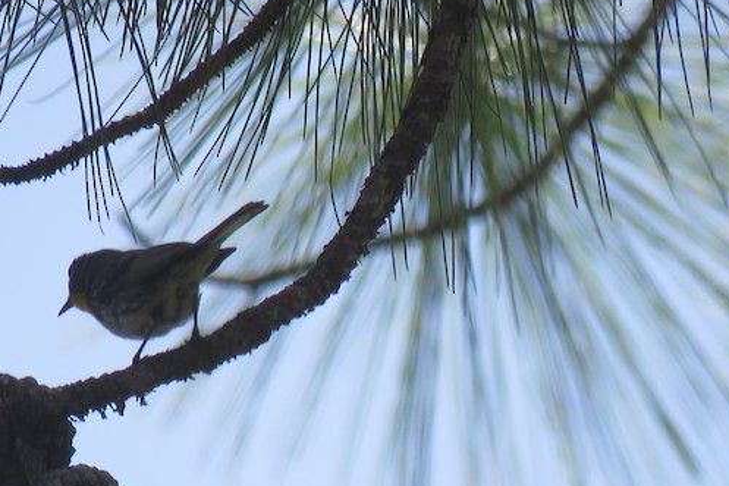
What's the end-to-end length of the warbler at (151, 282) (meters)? Around 0.13 meters.
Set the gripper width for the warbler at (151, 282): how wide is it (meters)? Around 0.06 meters.
